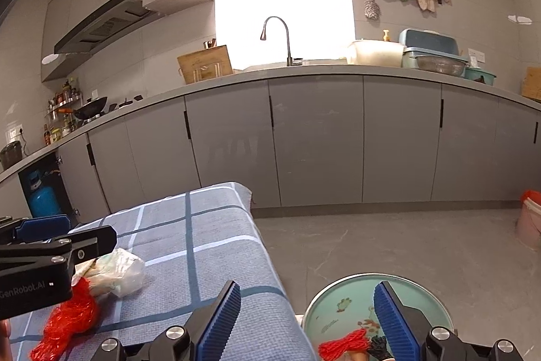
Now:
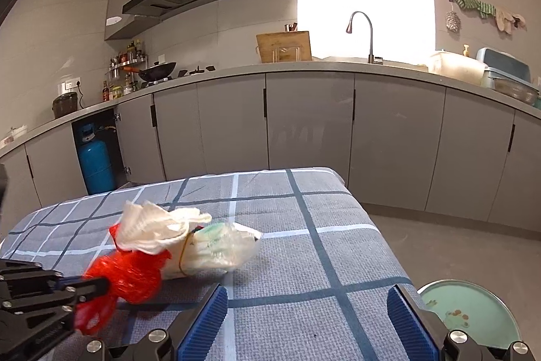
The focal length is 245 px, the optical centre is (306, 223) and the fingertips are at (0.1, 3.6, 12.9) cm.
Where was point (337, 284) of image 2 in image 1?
[197, 300]
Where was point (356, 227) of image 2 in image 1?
[230, 240]
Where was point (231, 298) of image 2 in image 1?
[117, 321]
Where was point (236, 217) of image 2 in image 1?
[133, 248]
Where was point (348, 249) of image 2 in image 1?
[216, 265]
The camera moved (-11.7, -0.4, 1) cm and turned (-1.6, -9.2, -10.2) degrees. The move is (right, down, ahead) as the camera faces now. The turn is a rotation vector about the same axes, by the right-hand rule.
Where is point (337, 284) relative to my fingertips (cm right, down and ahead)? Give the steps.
In image 1: (197, 300)
Lens distortion: too large to triangulate
Depth by eye ~ 23.5 cm
Right of the camera ~ 3.1 cm
Down from the camera ~ 6.0 cm
Offset = (right, down, depth) - fingertips = (3.1, 6.0, 23.5) - (0.1, 3.6, 12.9) = (3.0, 2.4, 10.6) cm
Would closing now pinch that exact spot? no
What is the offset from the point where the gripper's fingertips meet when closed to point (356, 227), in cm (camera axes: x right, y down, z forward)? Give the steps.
In image 1: (230, 240)
Lens distortion: small
Corrected for the turn = (230, 240) rotated by (1.6, 9.2, 10.2) degrees = (270, 223)
Shift in x = 270 - 356 = -86 px
Pixels from centre = 270 - 306 = -36 px
Depth = (focal length * move right - pixels from centre * move ahead) / shift = (245 * (-11.7) - (-36) * 1) / (-86) = (-2866.5 - (-36)) / (-86) = -2830.5 / (-86) = 32.9 cm
Right of the camera ~ 6.9 cm
Down from the camera ~ 0.5 cm
Offset = (right, down, depth) - fingertips = (6.9, 0.5, 32.9) - (0.1, 3.6, 12.9) = (6.8, -3.1, 20.0) cm
Would closing now pinch that exact spot? no
